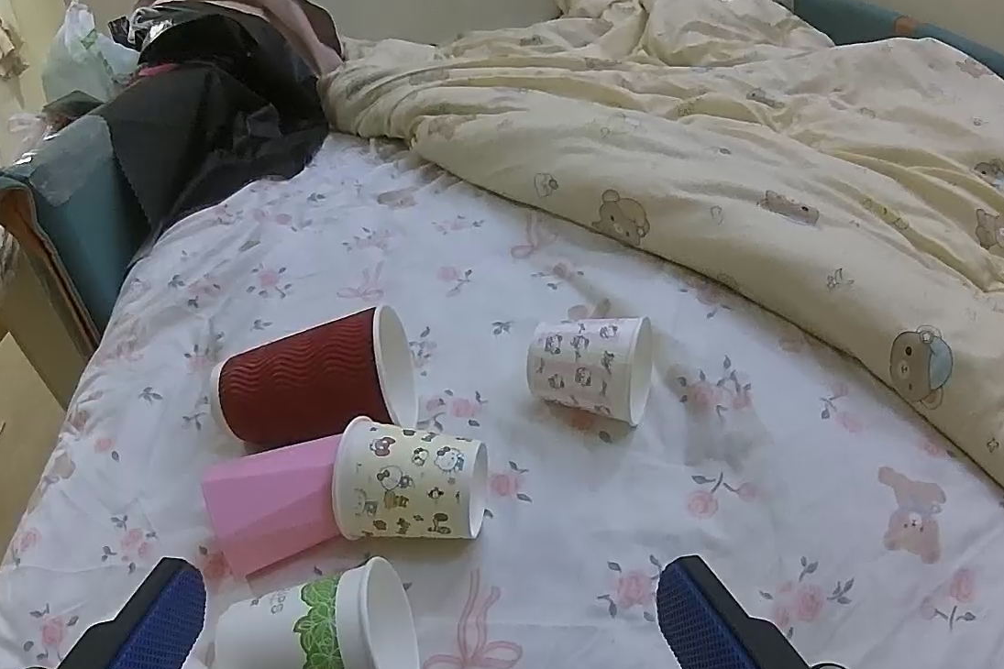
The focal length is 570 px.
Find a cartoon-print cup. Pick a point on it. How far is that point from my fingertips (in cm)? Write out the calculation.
Where the fingertips would meet: pixel (435, 559), depth ~ 12.9 cm
Cartoon-print cup: pixel (592, 367), depth ~ 33.1 cm
Ahead = object depth - fingertip depth = 33.1 - 12.9 = 20.2 cm
Right of the fingertips ~ 9.7 cm
Down from the fingertips ~ -5.9 cm
Total distance = sqrt(ahead**2 + right**2 + down**2) = sqrt(20.2**2 + 9.7**2 + (-5.9)**2) = 23.2 cm
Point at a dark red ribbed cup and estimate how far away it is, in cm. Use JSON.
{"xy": [297, 387], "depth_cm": 34.1}
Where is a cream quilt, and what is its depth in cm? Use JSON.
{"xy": [877, 192], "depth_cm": 38.9}
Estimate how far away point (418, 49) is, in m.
0.997
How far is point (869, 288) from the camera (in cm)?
29.8
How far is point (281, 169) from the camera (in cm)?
78.8
